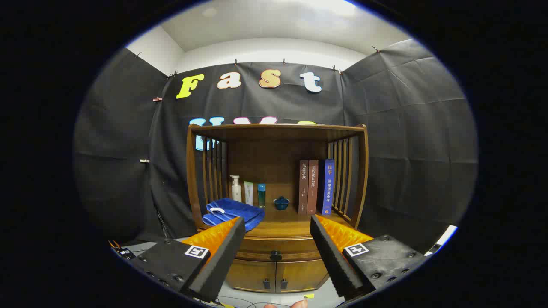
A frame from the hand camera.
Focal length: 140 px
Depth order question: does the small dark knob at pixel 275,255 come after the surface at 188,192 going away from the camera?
no
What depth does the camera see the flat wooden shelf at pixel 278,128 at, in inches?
14.9 in
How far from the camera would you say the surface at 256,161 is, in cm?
70.5 cm
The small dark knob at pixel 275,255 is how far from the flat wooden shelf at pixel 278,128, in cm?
44.7 cm
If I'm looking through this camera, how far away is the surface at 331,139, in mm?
600 mm
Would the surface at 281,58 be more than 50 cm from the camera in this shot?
yes
